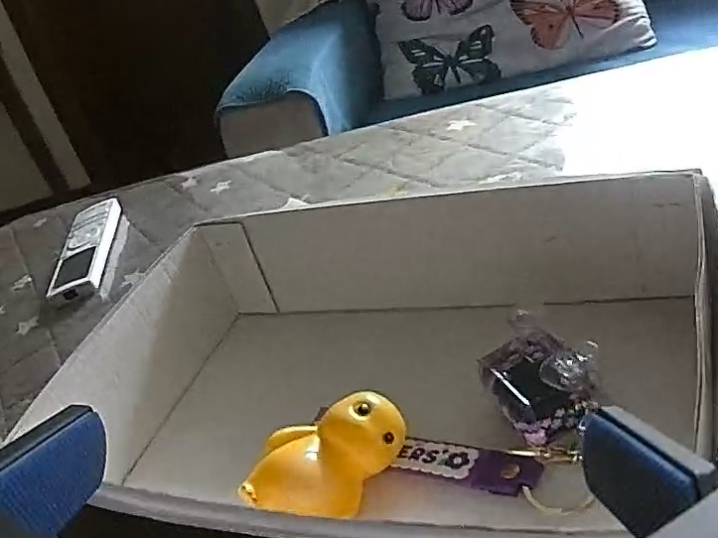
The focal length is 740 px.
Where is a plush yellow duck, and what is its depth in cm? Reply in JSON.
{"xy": [319, 468], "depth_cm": 27.6}
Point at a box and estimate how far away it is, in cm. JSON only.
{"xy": [257, 320], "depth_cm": 44.1}
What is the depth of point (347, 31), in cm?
159.4
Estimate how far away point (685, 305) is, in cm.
32.2
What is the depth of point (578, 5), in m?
1.473
